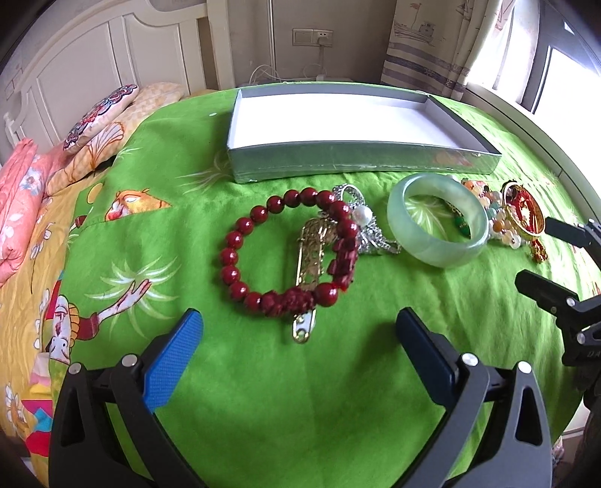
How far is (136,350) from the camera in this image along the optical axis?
0.322ft

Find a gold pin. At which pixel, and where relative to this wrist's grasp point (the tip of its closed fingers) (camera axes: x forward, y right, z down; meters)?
[306, 327], offset (-0.022, 0.004, 0.004)

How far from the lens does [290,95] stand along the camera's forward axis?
256mm

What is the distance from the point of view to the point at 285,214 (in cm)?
15.3

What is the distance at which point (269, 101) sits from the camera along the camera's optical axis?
0.256m

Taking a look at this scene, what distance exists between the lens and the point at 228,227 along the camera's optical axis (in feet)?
0.480

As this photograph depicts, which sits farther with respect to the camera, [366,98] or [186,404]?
[366,98]

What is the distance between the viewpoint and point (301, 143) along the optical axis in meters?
0.150

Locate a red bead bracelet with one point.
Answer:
[240,259]

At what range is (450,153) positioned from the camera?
0.167m

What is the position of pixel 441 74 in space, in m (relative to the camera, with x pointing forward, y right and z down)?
(0.513, 0.493, -0.596)

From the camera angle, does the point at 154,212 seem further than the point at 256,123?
No

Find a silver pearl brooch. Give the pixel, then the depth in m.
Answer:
(363, 216), 0.127 m

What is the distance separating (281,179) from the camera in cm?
17.4

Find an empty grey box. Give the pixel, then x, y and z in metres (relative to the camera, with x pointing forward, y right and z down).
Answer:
[361,158], at (0.166, 0.048, -0.069)

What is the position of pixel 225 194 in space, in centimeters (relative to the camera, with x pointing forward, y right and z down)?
(16.4, -5.6, -4.0)

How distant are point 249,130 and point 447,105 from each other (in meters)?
0.418

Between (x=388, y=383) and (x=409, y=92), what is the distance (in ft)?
1.208

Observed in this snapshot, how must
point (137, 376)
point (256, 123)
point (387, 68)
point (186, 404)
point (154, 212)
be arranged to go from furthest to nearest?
point (387, 68), point (256, 123), point (154, 212), point (186, 404), point (137, 376)

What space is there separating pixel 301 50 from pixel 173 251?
104.5 cm

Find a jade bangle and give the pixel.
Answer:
(436, 248)

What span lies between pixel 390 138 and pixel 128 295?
274 mm
